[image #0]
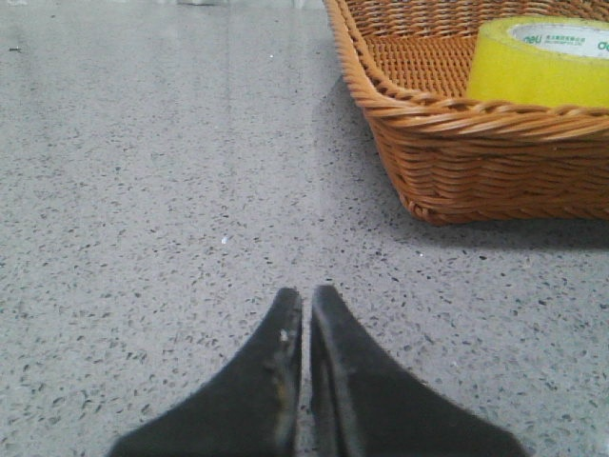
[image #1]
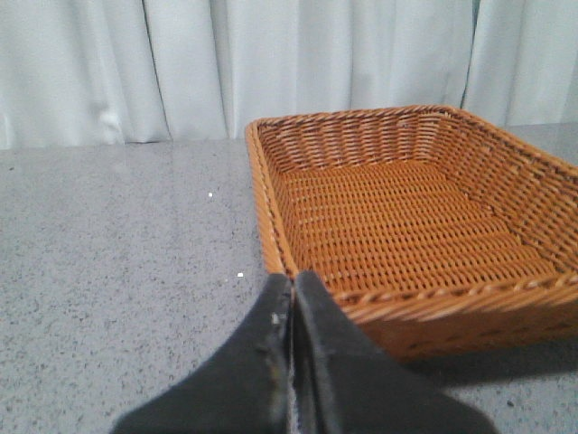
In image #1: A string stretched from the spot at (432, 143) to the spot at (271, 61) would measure 24.0cm.
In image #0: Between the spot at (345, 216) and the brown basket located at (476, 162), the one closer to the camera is the brown basket located at (476, 162).
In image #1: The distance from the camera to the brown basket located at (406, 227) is 37.2cm.
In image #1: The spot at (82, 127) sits 61.4cm from the camera.
